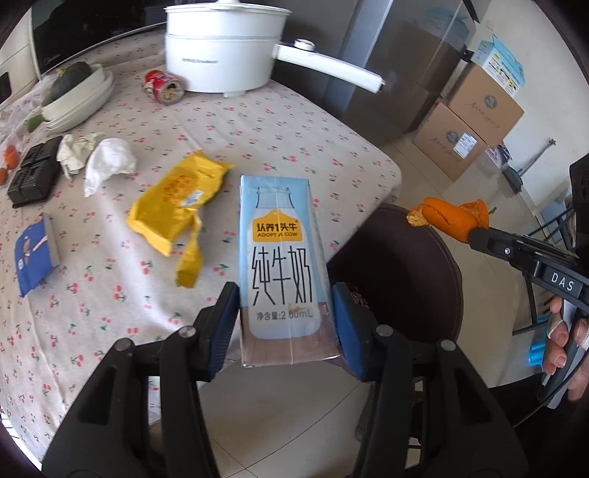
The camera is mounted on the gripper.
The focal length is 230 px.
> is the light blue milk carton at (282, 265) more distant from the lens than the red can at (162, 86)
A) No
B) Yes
A)
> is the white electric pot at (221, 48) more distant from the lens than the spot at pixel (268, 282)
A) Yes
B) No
A)
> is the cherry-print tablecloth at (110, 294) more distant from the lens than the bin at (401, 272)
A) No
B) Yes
A)
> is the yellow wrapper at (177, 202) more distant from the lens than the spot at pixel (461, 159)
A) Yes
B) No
B)
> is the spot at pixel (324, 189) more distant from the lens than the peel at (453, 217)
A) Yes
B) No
A)
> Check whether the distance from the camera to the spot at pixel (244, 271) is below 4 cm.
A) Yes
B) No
B)
